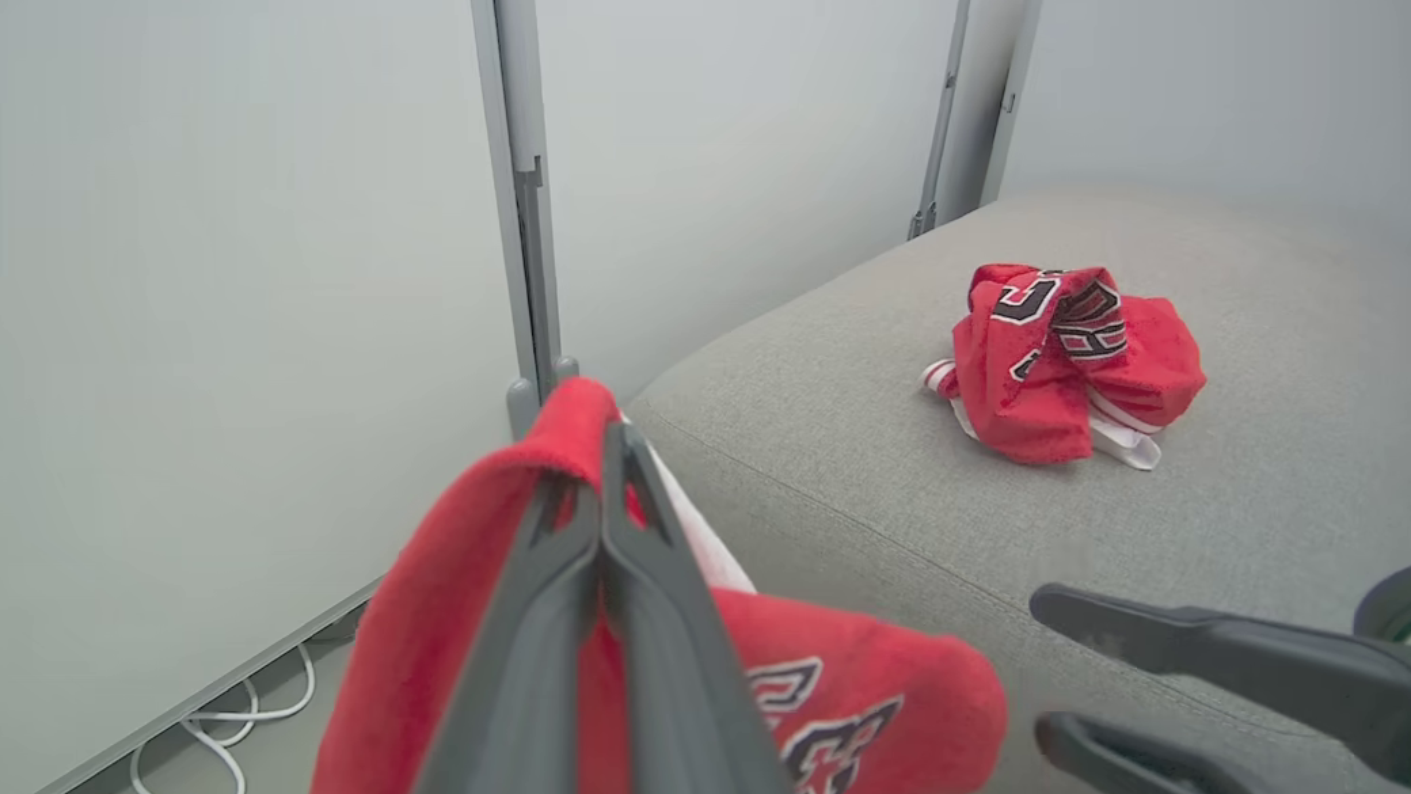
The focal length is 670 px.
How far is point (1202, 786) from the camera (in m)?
0.101
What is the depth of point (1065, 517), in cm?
41.3
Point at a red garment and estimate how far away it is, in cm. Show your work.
Position in the image: (1071, 348)
Edge pixels: (965, 318), (1174, 420)
Size in pixels = √((1174 − 965)² + (420 − 318)²) = 233 px
Real size ≈ 14.7 cm
Distance = focal length × real size / size in pixels = 670 × 14.7 / 233 = 42.3 cm
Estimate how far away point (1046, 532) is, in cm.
40.8
